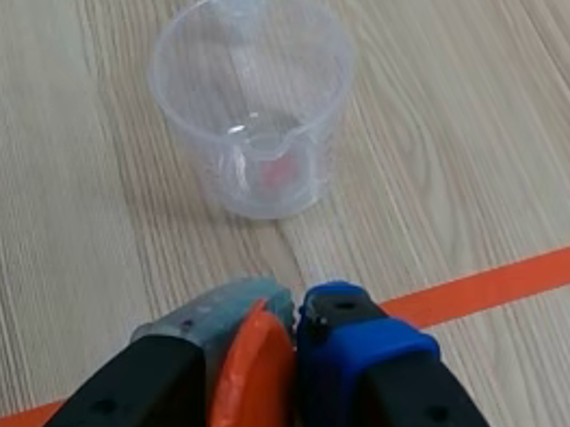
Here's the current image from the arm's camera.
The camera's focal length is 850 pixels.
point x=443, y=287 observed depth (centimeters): 43.4
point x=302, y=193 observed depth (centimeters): 43.7
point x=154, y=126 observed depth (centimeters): 49.3
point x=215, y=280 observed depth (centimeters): 44.6
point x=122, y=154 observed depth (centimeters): 48.7
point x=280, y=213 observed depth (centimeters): 45.2
